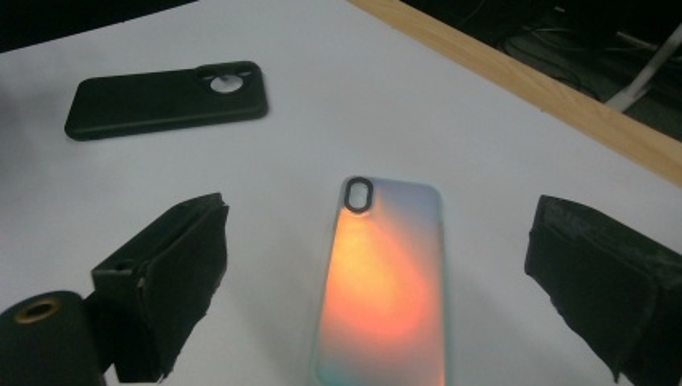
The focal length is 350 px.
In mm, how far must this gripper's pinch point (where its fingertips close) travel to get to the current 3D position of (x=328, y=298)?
116

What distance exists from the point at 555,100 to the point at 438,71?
0.448 ft

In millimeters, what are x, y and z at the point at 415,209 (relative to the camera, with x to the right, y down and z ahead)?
(54, 13, 252)

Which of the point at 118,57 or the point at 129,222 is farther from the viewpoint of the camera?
the point at 118,57

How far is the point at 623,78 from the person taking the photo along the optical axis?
58.84 inches

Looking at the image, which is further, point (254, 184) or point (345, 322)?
point (254, 184)

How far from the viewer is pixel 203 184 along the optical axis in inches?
10.36

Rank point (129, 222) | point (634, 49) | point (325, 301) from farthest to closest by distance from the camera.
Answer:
point (634, 49), point (129, 222), point (325, 301)

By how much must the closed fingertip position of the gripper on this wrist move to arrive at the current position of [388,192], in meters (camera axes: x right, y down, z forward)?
(0.027, -0.006, 0.148)

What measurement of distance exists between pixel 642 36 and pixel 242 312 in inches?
82.05

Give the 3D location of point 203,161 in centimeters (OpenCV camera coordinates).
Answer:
(-10.8, -2.4, 27.6)

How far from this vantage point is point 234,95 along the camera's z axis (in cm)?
31.2

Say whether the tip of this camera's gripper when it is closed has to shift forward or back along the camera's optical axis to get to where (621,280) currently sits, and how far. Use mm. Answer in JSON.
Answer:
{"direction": "back", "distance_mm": 49}

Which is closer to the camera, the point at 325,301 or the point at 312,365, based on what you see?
the point at 312,365

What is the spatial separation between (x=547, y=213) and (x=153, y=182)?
0.857 feet

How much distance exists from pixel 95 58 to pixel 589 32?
177.6cm

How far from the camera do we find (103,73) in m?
0.34

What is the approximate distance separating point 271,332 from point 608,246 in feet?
0.58

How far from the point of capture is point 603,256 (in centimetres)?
6.7

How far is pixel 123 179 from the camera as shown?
262 mm

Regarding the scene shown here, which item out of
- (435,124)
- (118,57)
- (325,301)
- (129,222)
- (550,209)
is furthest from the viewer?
(118,57)

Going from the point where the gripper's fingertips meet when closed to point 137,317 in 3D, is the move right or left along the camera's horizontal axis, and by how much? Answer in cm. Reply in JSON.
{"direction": "left", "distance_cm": 4.4}

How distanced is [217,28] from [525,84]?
1.177ft

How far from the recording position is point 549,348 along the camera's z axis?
0.20 meters

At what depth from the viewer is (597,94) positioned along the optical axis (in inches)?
55.94

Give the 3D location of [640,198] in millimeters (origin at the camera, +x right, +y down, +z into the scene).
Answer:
(238, 5, 274)

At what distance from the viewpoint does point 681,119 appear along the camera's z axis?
4.429 ft
